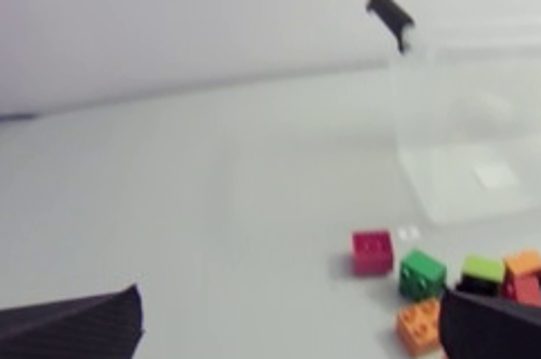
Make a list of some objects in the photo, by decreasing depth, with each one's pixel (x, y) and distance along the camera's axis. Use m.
1. red toy block: [371, 252], 0.397 m
2. green toy block: [420, 277], 0.356 m
3. green toy block: [481, 268], 0.354 m
4. orange toy block: [416, 326], 0.328 m

